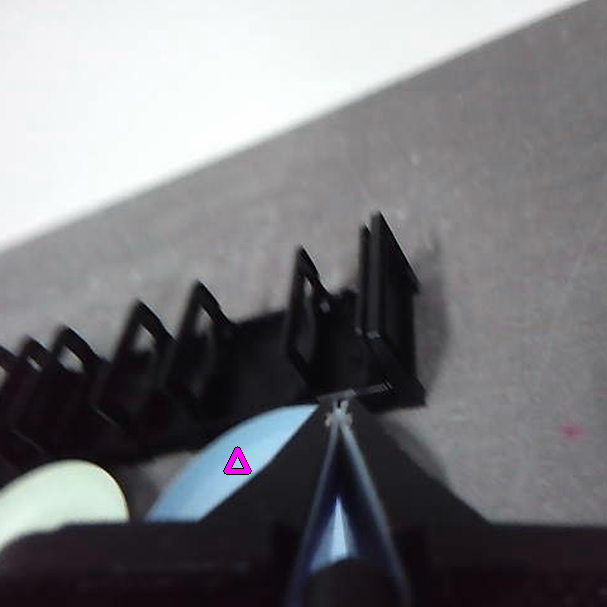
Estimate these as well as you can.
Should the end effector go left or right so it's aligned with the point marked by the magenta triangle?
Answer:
Left.
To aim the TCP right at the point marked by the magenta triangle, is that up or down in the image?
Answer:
Down.
